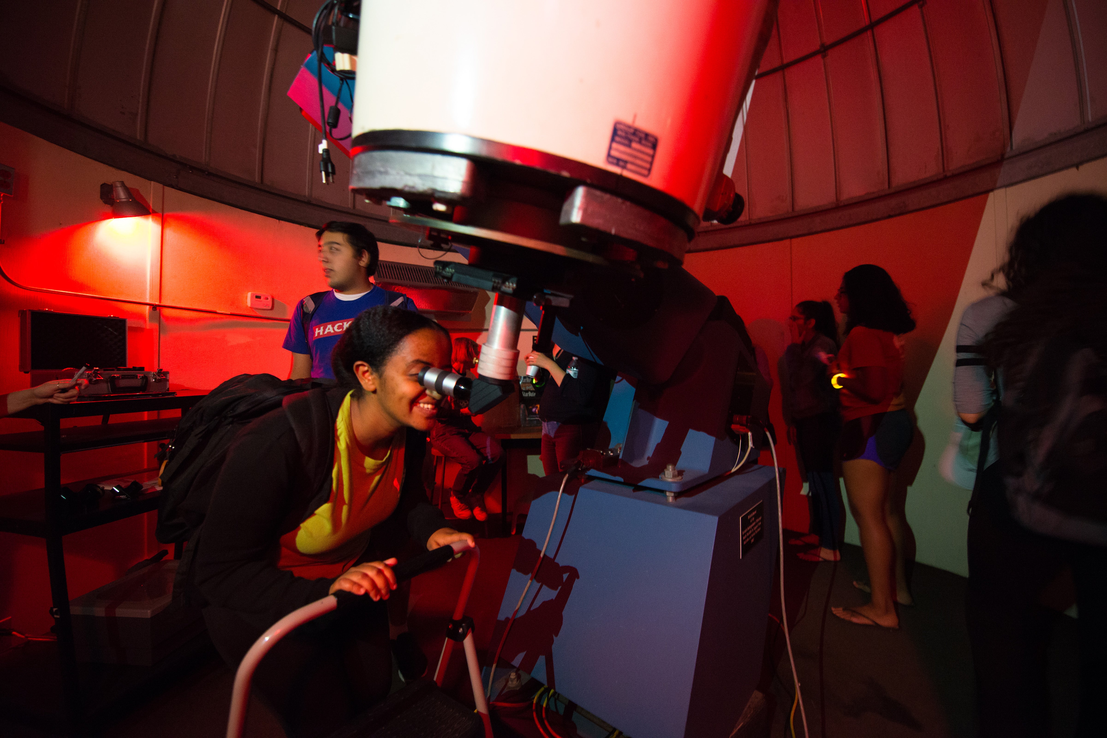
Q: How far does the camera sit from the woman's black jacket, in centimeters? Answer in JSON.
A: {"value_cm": 126}
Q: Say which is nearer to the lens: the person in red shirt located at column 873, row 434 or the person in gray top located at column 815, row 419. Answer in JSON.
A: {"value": "person in red shirt"}
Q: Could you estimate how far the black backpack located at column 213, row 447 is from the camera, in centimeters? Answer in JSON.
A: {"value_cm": 134}
